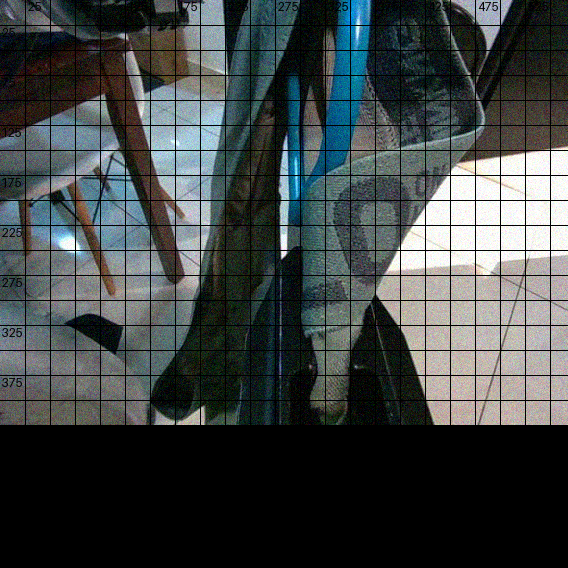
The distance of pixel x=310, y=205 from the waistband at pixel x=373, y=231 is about 13 millimetres.
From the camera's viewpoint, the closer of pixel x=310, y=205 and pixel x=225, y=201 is pixel x=310, y=205.
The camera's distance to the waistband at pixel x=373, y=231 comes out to 67 millimetres.
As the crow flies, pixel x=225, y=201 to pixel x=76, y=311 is 1009 millimetres.
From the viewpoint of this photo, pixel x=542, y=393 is 830 millimetres away.
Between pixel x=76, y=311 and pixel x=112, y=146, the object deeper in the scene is pixel x=76, y=311.
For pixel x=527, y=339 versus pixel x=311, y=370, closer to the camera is pixel x=311, y=370.
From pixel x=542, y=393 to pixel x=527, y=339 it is 131 millimetres.
